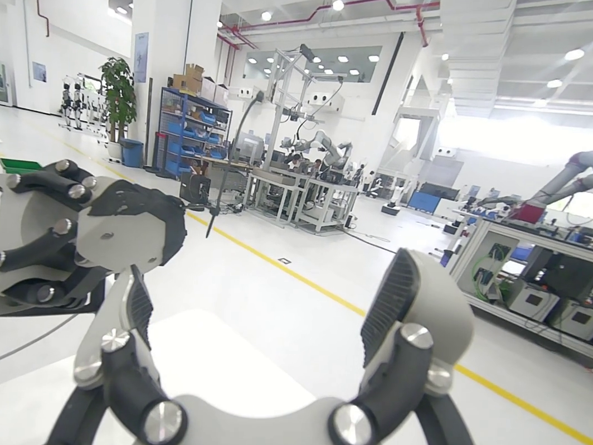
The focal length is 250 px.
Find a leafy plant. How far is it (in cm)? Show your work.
Pixel: (118, 80)
Endpoints: (106, 100), (135, 97)
Size in pixels = sqrt((135 - 106)^2 + (100 - 97)^2) = 29 px
True size ≈ 53.7 cm
Depth = focal length * true size / size in pixels = 250 * 53.7 / 29 = 462.9 cm
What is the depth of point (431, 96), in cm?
585.2
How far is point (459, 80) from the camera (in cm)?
518.3
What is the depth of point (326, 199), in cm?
385.9
